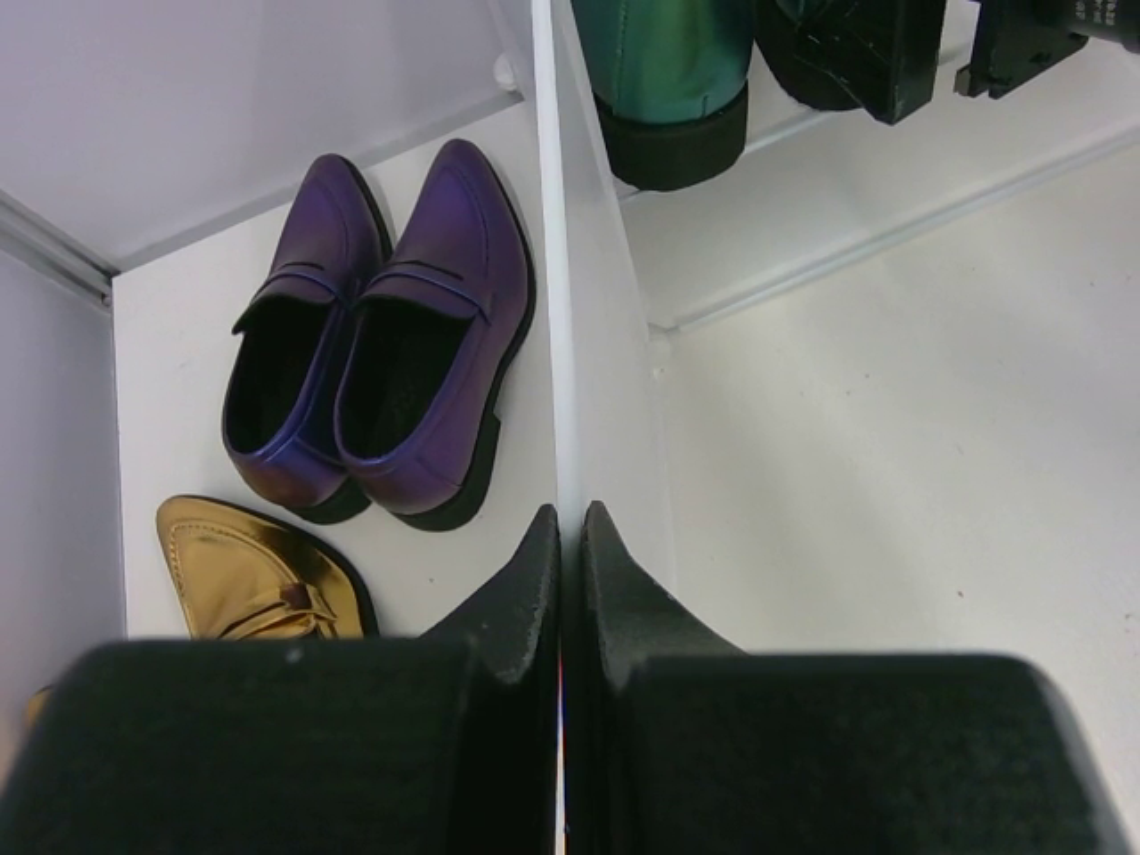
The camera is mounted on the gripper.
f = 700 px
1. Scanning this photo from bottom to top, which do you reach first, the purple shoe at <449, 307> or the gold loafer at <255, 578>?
the gold loafer
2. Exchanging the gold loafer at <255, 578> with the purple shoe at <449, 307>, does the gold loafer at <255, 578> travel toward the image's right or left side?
right
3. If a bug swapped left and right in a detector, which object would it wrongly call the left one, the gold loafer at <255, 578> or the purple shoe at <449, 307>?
the purple shoe
